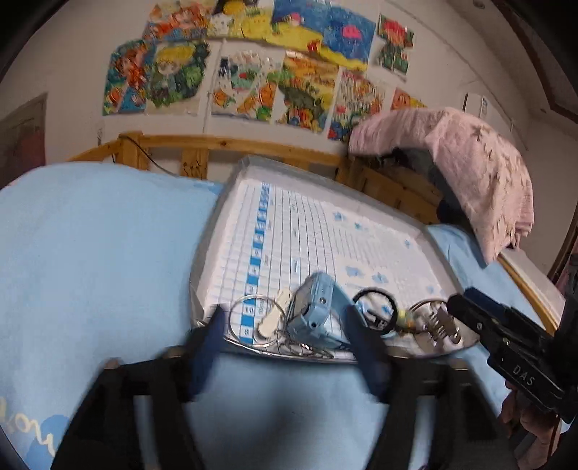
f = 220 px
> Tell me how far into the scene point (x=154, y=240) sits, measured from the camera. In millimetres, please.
160 millimetres
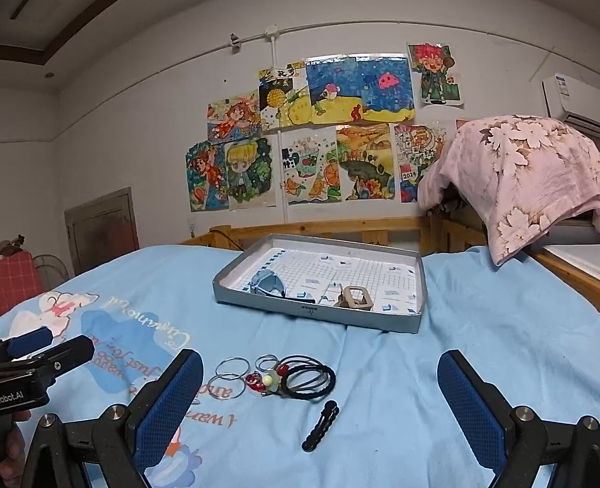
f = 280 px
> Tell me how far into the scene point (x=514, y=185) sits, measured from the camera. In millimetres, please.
444 millimetres
